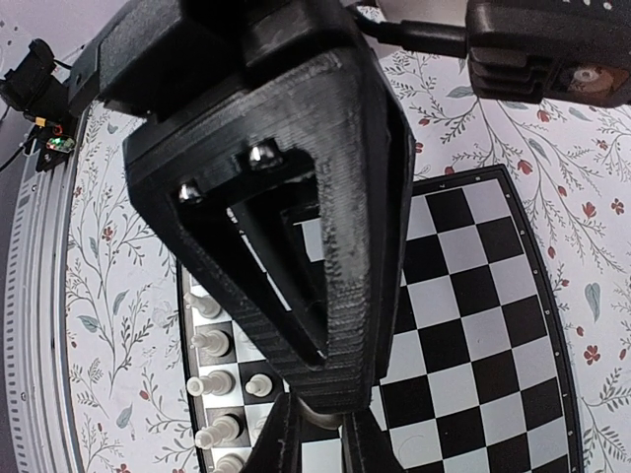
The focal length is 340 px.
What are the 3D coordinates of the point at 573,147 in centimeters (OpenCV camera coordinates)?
(25.1, -8.5, 25.6)

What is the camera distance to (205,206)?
78 mm

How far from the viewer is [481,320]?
207mm

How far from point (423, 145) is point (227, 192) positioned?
0.244 metres

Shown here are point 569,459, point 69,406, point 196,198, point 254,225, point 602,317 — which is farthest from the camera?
point 69,406

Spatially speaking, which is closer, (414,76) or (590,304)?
(590,304)

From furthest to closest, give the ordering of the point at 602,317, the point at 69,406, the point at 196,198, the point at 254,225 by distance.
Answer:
the point at 69,406, the point at 602,317, the point at 254,225, the point at 196,198

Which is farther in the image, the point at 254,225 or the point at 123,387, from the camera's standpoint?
the point at 123,387

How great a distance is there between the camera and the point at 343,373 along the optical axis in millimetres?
72

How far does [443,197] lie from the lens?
0.243 meters

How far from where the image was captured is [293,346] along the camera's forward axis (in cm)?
7.7

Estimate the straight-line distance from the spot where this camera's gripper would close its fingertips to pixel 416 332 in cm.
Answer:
13.7

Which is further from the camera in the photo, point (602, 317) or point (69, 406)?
point (69, 406)

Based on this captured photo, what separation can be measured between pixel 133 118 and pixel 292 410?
0.402 metres

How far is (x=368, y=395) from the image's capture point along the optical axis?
0.240 feet

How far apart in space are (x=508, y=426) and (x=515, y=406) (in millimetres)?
15

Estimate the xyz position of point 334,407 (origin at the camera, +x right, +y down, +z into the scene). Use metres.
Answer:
(0.004, 0.042, 0.075)

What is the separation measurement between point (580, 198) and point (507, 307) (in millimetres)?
137

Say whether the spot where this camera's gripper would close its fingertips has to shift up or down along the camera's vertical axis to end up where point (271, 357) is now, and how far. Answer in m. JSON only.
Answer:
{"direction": "up", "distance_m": 0.022}

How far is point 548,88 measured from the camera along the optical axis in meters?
0.070

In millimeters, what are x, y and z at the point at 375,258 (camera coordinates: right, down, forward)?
(11, 5, 65)

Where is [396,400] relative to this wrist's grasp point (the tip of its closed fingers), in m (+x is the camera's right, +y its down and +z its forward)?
(0.051, 0.057, 0.106)

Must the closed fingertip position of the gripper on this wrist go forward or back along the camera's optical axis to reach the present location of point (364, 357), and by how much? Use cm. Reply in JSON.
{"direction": "back", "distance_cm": 2.4}

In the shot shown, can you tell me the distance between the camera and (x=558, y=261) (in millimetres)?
225

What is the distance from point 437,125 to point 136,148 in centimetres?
27.4

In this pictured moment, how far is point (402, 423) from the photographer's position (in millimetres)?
193

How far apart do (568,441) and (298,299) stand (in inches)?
9.31
